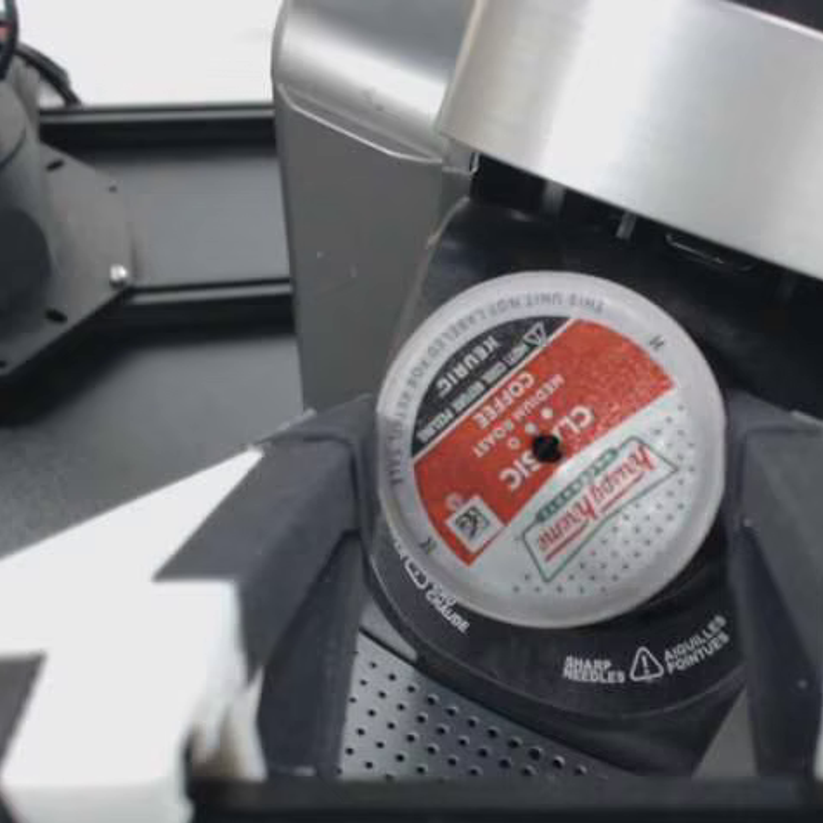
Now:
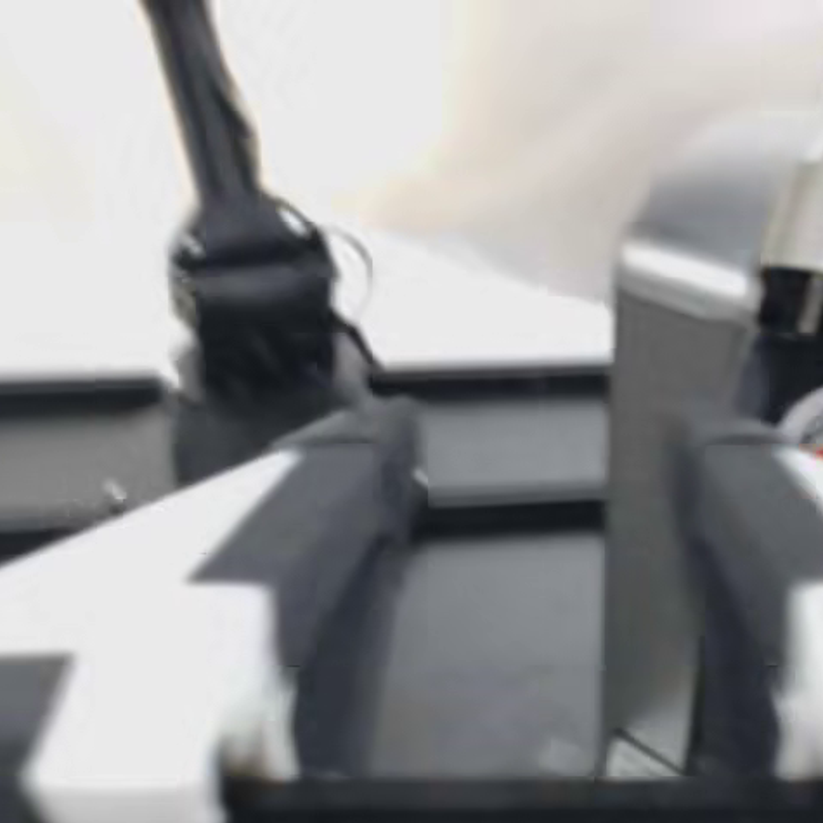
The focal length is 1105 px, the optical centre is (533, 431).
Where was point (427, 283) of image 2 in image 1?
out of view
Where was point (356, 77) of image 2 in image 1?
out of view
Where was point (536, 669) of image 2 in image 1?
hidden
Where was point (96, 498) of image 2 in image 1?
out of view
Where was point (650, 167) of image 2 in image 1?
out of view
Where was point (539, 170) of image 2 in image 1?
out of view
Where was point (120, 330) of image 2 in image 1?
out of view
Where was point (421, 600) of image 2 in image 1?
[114, 428]
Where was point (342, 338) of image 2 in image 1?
out of view
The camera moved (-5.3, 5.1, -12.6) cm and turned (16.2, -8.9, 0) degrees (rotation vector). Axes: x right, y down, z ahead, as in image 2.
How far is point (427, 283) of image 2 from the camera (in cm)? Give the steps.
Same point in image 1: out of view, so can't triangulate
Depth ≈ 105.1 cm
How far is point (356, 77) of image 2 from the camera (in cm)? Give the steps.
Same point in image 1: out of view, so can't triangulate
Depth ≈ 98.5 cm
